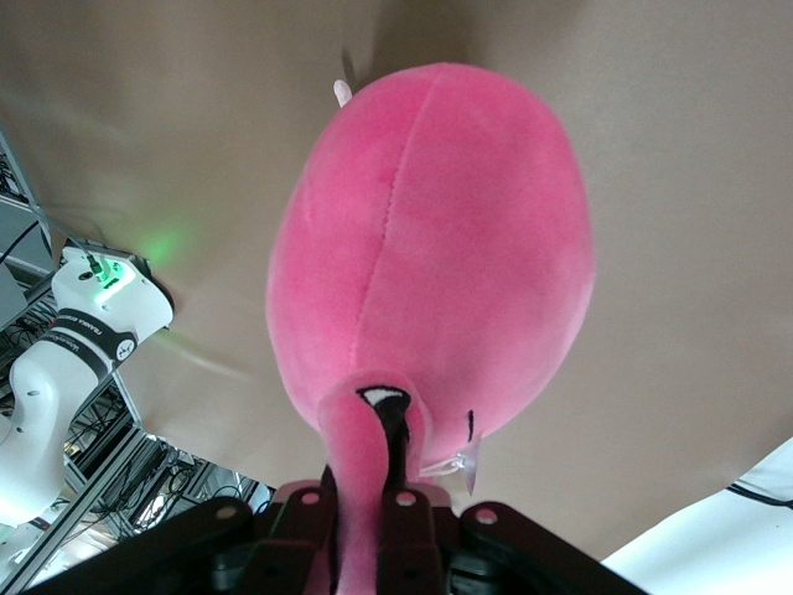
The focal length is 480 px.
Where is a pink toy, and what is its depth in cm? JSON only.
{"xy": [434, 260], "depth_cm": 15.2}
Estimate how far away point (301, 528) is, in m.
0.11
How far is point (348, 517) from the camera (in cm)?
11.7
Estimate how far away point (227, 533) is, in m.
0.11
